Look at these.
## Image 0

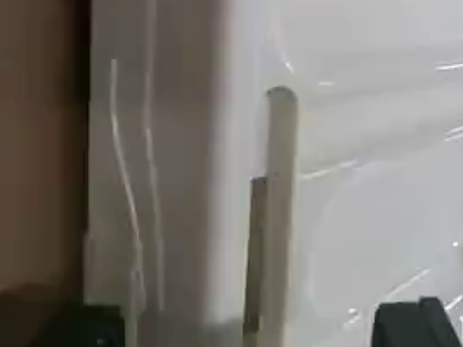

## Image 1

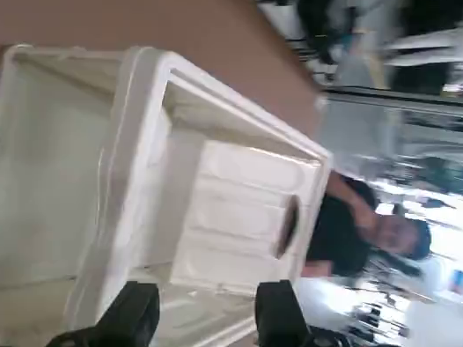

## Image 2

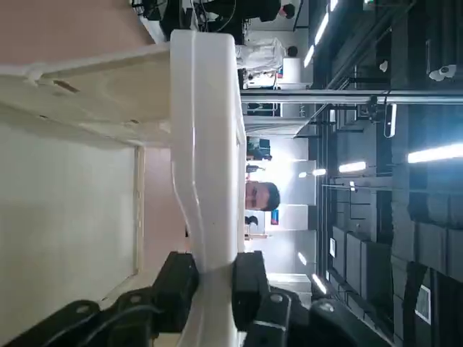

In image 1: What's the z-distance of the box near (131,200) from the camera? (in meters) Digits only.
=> 0.24
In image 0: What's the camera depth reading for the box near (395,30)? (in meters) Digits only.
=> 0.22
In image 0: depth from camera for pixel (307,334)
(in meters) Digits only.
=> 0.22
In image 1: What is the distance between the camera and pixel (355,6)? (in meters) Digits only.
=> 1.00
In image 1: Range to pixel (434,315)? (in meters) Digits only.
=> 5.91
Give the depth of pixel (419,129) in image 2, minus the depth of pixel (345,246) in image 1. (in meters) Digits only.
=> 2.08
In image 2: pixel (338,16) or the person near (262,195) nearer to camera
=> person near (262,195)
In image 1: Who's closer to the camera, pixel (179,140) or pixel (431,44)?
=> pixel (179,140)
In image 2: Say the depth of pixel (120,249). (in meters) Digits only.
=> 0.47
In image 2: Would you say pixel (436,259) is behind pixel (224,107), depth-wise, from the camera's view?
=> Yep
